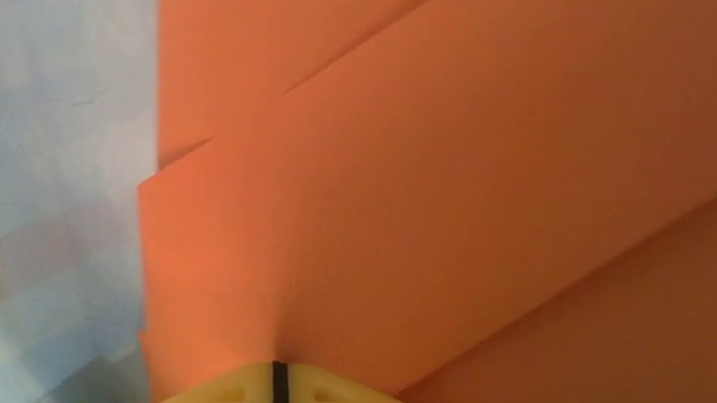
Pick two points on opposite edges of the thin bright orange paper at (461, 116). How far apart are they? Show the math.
True size ≈ 3.1 cm
Opposite edges: (399, 20), (569, 283)
Apparent size = √((569 - 399)² + (283 - 20)²) = 313 px
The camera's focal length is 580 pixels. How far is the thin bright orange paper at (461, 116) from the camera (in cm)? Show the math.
Depth = focal length × true size / apparent size = 580 × 3.1 / 313 = 5.7 cm
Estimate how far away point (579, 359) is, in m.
0.060
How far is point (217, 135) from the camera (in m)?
0.088
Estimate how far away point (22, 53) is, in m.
0.127
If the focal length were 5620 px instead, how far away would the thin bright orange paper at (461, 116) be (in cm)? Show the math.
Depth = focal length × true size / apparent size = 5620 × 3.1 / 313 = 55.7 cm
